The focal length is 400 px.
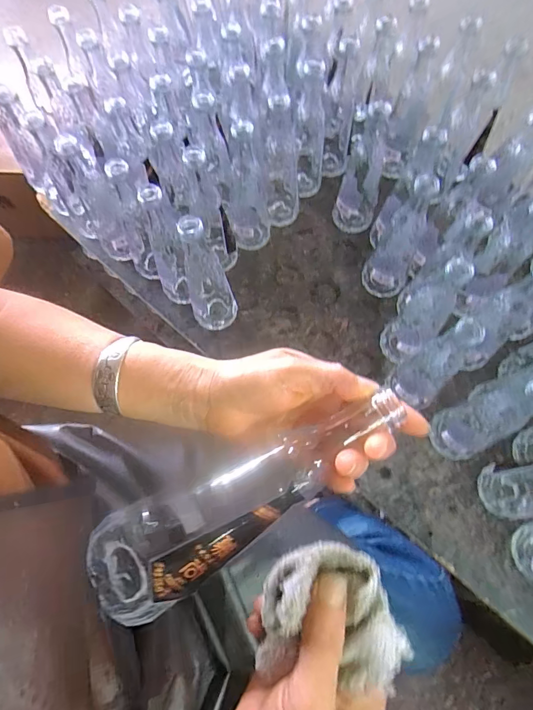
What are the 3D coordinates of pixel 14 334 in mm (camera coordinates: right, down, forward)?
(-172, -14, 271)

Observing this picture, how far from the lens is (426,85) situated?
62.7cm

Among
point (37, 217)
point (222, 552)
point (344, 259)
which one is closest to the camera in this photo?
point (222, 552)

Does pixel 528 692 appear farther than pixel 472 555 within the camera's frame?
Yes

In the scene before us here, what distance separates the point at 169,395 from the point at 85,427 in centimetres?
14.4

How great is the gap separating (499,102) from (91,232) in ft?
2.273

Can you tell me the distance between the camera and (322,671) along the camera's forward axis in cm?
18.2

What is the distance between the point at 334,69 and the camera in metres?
0.637

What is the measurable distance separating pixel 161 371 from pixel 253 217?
496mm

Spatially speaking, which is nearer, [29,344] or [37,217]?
[29,344]

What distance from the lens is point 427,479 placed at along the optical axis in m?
0.540

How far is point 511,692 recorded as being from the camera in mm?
705

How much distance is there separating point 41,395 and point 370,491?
1.374 feet

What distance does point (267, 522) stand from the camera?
0.762 ft

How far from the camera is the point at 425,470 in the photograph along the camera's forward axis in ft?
1.783

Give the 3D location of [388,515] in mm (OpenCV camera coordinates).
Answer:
(161, 212, 524)

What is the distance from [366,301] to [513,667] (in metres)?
0.720

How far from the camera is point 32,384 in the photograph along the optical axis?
11.24 inches

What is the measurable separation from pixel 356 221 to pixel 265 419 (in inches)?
20.80

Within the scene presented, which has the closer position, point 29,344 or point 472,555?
point 29,344

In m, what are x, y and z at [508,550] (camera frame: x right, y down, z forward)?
(0.303, 0.245, 0.497)

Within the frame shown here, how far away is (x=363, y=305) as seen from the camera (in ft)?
2.112

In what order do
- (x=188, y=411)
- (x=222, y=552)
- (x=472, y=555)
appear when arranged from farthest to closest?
(x=472, y=555), (x=188, y=411), (x=222, y=552)
